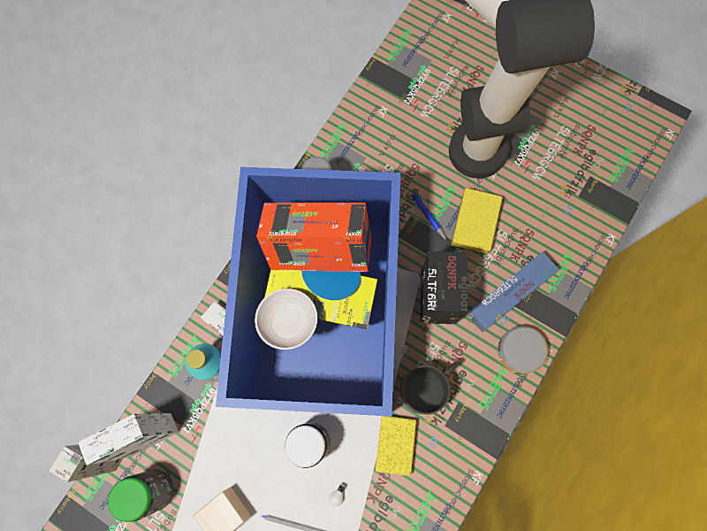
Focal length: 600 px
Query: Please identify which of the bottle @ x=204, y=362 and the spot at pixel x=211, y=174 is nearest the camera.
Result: The bottle @ x=204, y=362.
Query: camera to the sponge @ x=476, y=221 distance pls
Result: 1129 mm.
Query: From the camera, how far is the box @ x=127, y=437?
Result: 916 mm.
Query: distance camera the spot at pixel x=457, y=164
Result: 1164 mm.
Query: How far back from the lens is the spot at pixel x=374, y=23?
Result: 2240 mm.
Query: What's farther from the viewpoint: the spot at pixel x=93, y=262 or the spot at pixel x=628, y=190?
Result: The spot at pixel x=93, y=262.
